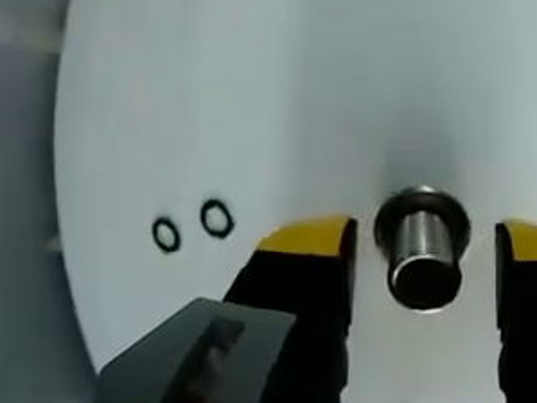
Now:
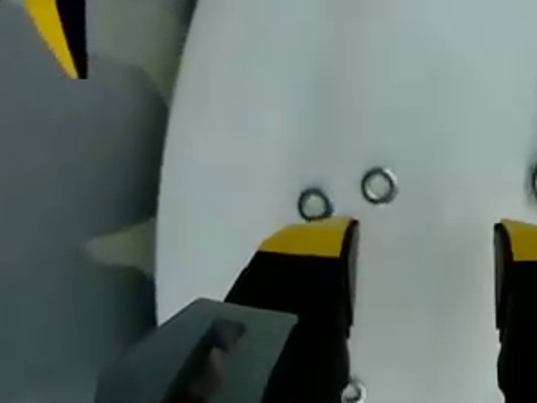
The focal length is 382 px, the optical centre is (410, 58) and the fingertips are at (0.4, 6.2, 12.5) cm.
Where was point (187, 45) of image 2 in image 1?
[62, 64]
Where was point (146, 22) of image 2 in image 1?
[17, 52]
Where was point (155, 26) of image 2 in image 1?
[27, 52]
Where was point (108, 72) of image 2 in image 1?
out of view
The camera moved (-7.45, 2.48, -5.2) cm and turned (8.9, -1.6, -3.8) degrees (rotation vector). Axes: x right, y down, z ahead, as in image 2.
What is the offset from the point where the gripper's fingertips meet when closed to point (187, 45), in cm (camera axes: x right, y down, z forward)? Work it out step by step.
In image 1: (62, 64)
Lens distortion: too large to triangulate
Depth ≈ 21.4 cm
Right of the camera ≈ -14.2 cm
Down from the camera ≈ -0.8 cm
Offset = (right, down, depth) − fingertips = (-14.2, -0.8, 21.4) − (0.4, 6.2, 12.5) = (-14.6, -7.0, 8.9) cm
Is that point where the fingertips would close? no
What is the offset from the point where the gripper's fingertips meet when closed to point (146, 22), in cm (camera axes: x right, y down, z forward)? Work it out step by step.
In image 1: (17, 52)
Lens distortion: too large to triangulate
Depth ≈ 20.5 cm
Right of the camera ≈ -17.2 cm
Down from the camera ≈ -2.3 cm
Offset = (right, down, depth) − fingertips = (-17.2, -2.3, 20.5) − (0.4, 6.2, 12.5) = (-17.6, -8.5, 8.0) cm
Is that point where the fingertips would close? no
